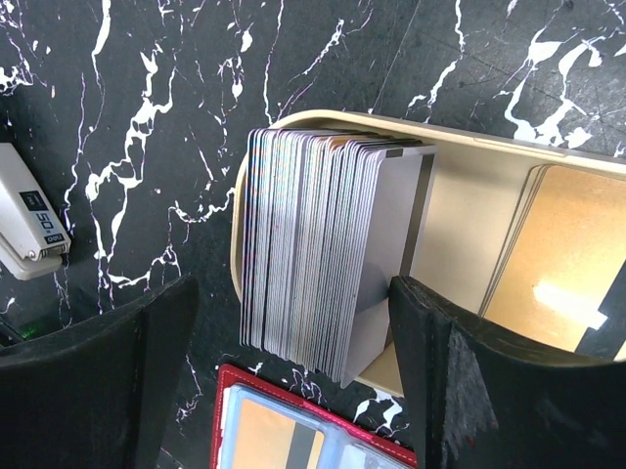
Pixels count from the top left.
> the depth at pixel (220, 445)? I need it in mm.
258 mm
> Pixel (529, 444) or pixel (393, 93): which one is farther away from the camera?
pixel (393, 93)
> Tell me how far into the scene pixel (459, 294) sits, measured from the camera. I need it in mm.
168 mm
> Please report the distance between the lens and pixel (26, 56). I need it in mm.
243 mm
